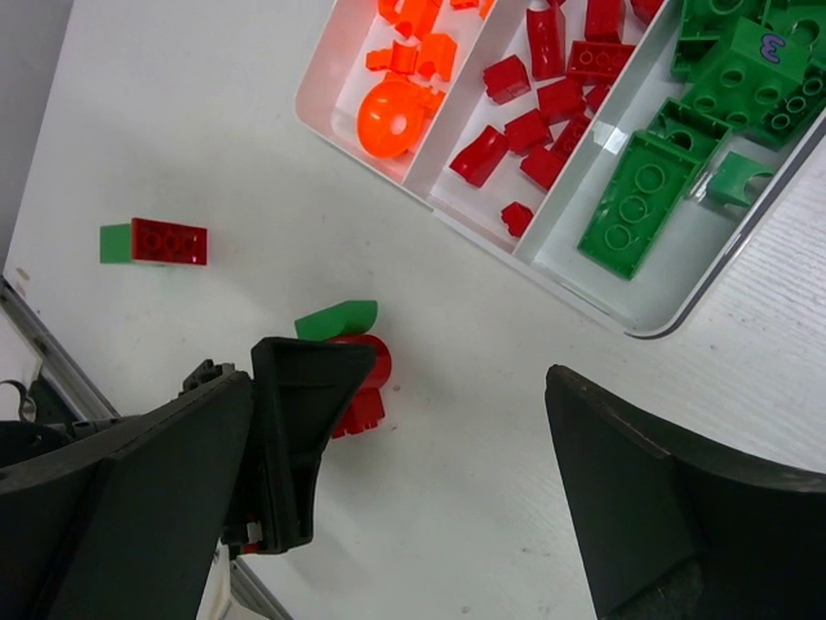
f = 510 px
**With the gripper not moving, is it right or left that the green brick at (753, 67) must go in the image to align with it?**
Left.

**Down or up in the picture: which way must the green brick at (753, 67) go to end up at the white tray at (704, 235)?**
Down.

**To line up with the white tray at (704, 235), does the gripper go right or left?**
Right.

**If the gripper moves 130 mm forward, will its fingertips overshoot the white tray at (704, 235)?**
Yes.

